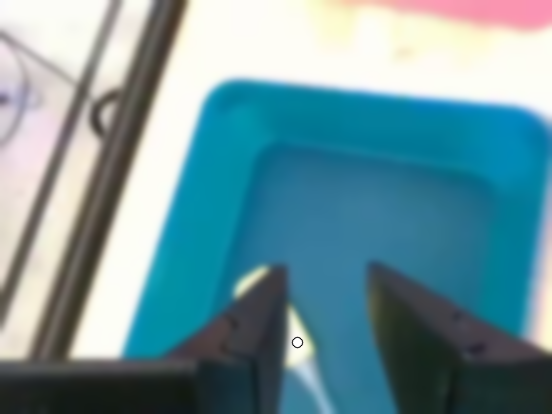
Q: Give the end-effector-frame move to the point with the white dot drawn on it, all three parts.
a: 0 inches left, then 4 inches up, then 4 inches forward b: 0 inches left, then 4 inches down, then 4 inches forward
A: b
